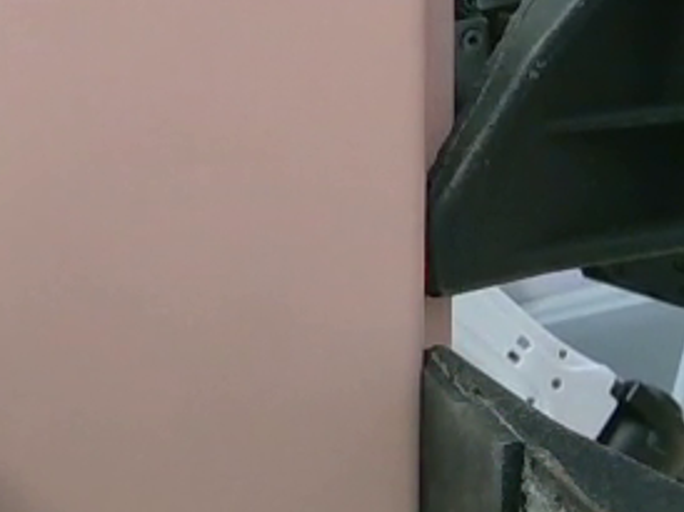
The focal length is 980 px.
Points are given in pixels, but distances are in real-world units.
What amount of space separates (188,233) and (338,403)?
30mm

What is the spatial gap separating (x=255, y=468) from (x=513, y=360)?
1.484 feet

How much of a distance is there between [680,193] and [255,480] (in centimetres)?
10.6

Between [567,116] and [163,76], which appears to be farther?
[567,116]

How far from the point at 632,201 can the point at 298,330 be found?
8.5 centimetres

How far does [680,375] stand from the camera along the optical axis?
0.796 metres

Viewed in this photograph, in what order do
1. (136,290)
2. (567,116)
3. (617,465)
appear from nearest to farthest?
1. (617,465)
2. (136,290)
3. (567,116)

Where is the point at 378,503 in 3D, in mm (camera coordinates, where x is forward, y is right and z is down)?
(132, 4, 33)

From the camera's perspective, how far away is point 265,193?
0.128 meters

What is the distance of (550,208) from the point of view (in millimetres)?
170

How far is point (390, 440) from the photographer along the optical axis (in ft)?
0.436

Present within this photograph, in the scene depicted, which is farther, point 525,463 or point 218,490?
point 218,490

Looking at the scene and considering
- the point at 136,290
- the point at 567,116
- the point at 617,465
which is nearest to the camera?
the point at 617,465

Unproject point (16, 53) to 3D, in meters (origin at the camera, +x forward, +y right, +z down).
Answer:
(0.118, -0.041, -0.025)

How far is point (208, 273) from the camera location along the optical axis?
0.126m

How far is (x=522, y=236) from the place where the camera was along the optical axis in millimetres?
165

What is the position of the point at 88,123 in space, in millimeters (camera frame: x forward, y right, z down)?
(120, -32, -17)

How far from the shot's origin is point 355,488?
0.430ft

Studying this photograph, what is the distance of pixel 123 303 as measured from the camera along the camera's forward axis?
12.3cm

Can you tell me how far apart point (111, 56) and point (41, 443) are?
50mm

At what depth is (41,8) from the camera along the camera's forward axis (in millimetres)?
119

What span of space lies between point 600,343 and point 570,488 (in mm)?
834

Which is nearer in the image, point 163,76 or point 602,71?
point 163,76
